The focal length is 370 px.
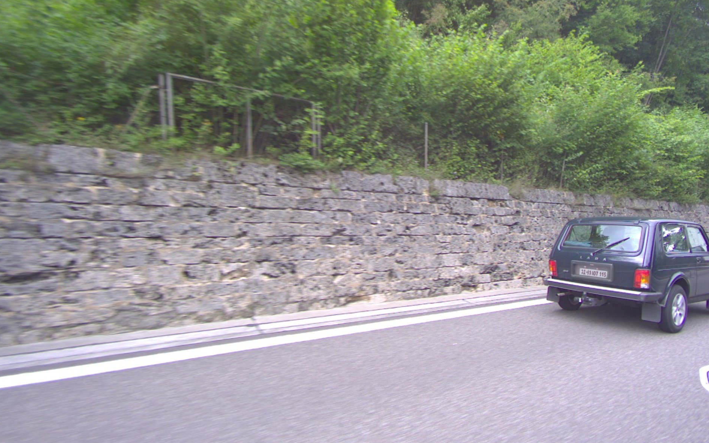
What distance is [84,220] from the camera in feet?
15.4

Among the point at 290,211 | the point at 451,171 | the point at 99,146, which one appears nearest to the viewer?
the point at 99,146

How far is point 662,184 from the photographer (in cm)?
1389

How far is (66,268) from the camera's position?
14.8 ft

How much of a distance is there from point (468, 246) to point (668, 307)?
11.7 ft

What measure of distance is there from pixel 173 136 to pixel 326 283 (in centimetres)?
333

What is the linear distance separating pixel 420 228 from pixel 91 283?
5.35 meters

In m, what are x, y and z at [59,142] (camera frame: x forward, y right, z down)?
(5.24, -4.12, -1.06)

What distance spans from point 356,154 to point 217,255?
11.2 feet

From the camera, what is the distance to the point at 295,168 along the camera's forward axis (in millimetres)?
6293

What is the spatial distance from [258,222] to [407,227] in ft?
9.50

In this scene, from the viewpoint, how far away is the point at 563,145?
10.4m

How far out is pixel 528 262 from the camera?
527 centimetres

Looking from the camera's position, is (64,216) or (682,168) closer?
(64,216)

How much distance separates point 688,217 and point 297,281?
1669 centimetres

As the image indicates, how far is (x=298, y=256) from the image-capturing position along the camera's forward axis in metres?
5.96

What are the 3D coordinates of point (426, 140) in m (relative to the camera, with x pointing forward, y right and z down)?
(8.31, 1.62, -1.76)

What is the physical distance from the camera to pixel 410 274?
274 inches

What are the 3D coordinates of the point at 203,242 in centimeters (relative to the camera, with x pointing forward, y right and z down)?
(533, -216, 29)

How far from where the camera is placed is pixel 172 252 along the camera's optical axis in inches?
201

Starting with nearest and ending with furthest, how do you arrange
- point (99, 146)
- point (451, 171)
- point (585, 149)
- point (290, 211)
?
1. point (99, 146)
2. point (290, 211)
3. point (451, 171)
4. point (585, 149)

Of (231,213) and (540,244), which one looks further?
(231,213)

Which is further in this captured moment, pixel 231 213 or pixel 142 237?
pixel 231 213
